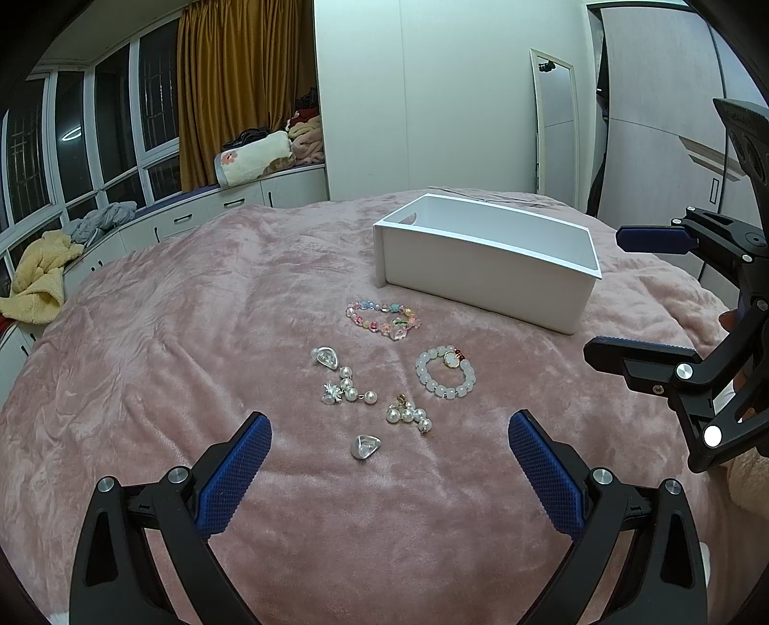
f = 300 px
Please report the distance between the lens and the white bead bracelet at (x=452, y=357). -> about 303 mm
